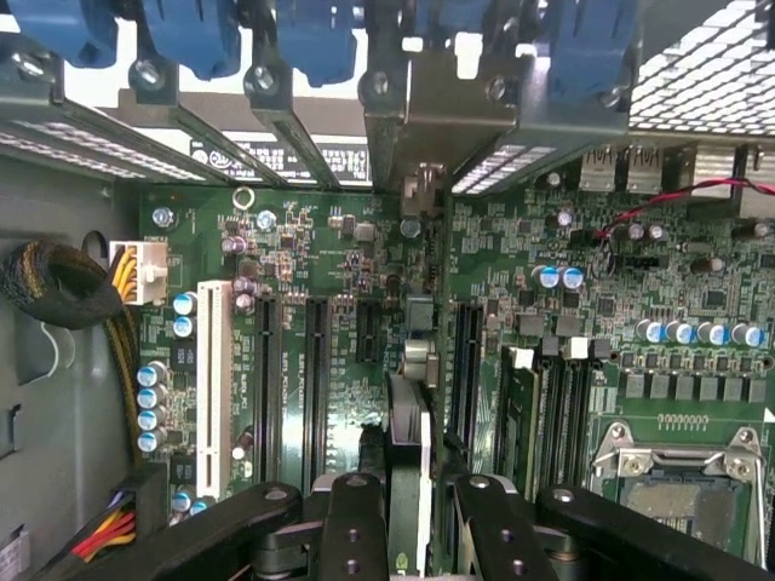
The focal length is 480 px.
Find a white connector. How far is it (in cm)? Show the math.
Position in the image: (213, 293)
Edge pixels: (214, 281), (214, 496)
Span in pixels = 496 - 281 = 215 px
Physical span ~ 8.6 cm
Depth = focal length * physical span / span in pixels = 480 * 8.6 / 215 = 19.2 cm
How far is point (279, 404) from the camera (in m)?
0.199
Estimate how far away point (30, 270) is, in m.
0.132
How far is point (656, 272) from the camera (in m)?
0.197
